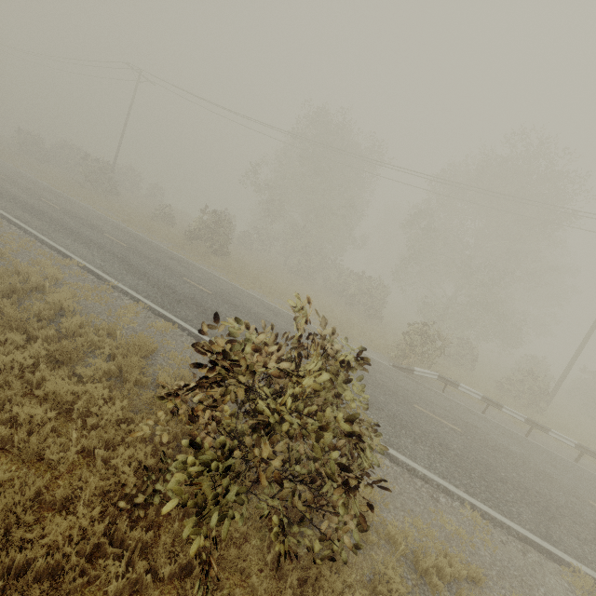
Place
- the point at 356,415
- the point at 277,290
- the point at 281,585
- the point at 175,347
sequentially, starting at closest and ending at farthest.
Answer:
the point at 356,415, the point at 281,585, the point at 175,347, the point at 277,290

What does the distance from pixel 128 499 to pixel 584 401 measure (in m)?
31.8

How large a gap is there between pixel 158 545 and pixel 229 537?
107 centimetres

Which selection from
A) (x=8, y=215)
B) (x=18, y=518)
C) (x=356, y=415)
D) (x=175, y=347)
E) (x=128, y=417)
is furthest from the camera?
(x=8, y=215)

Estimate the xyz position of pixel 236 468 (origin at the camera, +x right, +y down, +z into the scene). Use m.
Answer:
(-0.71, 1.95, 3.39)

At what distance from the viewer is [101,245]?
46.9 feet

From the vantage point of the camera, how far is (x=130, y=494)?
4.15 meters

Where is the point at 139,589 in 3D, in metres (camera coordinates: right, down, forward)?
(-1.97, 3.61, 3.70)

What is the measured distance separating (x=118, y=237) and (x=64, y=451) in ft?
48.1

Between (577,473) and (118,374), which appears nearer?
(118,374)

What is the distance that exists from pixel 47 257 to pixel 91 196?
748 inches

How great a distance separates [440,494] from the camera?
7.40 meters

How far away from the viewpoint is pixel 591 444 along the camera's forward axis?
53.1ft

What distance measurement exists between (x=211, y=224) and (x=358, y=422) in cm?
2170

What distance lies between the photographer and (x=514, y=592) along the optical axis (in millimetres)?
5633

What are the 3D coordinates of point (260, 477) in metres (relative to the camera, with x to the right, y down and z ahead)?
(-0.42, 1.98, 3.28)

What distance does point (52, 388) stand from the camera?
17.6ft

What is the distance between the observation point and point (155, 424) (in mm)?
6074

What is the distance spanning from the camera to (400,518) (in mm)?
6230

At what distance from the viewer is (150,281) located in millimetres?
12508

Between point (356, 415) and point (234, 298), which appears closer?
point (356, 415)

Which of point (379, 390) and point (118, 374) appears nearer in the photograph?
point (118, 374)

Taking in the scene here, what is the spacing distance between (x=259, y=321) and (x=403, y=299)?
31.5 m
